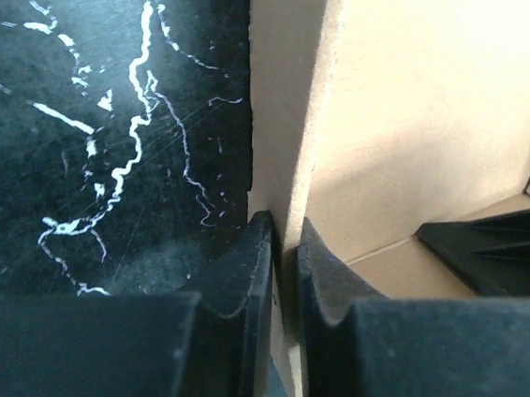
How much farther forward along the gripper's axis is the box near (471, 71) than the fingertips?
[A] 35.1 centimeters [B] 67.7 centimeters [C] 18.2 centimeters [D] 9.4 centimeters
[D]
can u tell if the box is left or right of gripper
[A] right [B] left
[A]
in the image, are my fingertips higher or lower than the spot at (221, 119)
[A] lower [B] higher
[A]
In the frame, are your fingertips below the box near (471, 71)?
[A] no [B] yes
[B]
